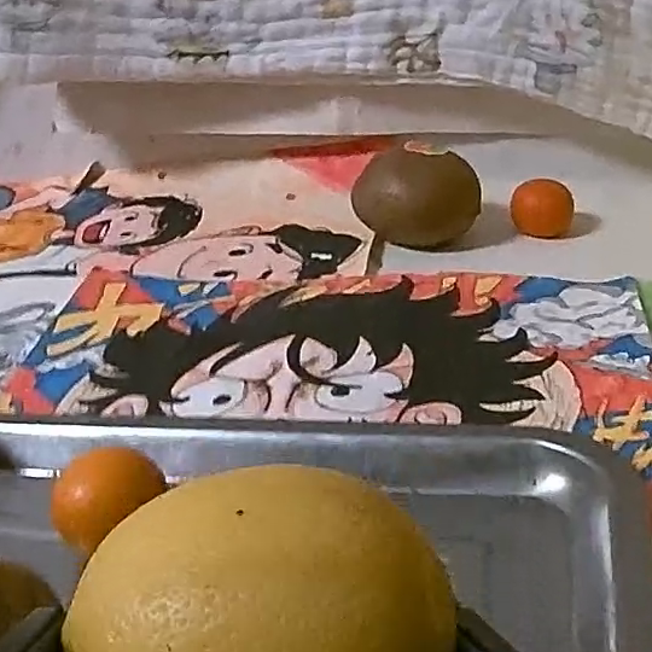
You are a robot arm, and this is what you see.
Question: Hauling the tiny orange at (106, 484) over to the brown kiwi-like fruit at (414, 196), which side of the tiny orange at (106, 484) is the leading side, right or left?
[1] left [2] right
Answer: 2

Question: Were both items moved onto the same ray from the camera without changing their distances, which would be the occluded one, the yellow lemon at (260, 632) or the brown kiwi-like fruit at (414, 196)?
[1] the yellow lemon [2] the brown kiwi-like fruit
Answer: 2

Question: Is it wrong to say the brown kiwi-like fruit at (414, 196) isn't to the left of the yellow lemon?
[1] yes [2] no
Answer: 2

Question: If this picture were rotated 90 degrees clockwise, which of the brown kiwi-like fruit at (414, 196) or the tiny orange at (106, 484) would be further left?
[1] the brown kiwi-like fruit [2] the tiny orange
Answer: 2

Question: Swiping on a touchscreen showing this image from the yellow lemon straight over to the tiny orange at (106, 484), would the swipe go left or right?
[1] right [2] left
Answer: 2

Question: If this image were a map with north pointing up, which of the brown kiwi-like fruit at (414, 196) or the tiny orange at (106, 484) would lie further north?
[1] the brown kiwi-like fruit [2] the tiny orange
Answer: 1

